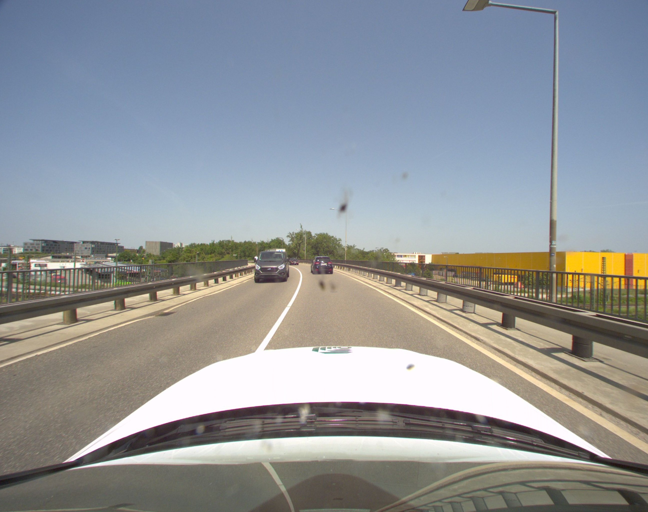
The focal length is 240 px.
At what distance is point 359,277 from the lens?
1656 centimetres

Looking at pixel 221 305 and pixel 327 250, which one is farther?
pixel 327 250

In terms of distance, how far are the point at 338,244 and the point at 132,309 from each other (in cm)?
6037

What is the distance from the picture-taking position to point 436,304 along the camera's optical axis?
7.00 meters

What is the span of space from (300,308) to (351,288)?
473 centimetres

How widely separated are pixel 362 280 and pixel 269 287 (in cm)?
566

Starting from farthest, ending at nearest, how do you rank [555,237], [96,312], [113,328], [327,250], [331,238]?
[331,238], [327,250], [555,237], [96,312], [113,328]

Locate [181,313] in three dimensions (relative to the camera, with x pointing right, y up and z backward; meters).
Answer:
(-4.23, -1.67, -7.00)

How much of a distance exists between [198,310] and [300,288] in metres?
5.20

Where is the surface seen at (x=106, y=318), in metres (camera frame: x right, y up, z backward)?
(-5.53, -1.57, -6.04)

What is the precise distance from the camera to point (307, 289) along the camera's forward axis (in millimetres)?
11335

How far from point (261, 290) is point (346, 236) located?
26.6 metres

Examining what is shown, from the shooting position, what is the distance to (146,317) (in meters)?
6.46

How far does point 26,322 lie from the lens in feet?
17.6

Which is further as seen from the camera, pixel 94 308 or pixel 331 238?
pixel 331 238

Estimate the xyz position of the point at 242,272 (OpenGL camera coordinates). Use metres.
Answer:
(-6.29, -1.29, -17.68)

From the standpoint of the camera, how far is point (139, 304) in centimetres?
766

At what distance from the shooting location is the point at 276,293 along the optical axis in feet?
33.7

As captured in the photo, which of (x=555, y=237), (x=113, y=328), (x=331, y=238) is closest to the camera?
(x=113, y=328)

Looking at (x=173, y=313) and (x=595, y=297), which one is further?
(x=173, y=313)

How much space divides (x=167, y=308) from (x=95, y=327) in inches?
86.5

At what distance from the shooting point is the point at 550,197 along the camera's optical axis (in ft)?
23.0

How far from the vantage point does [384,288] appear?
10.7 metres
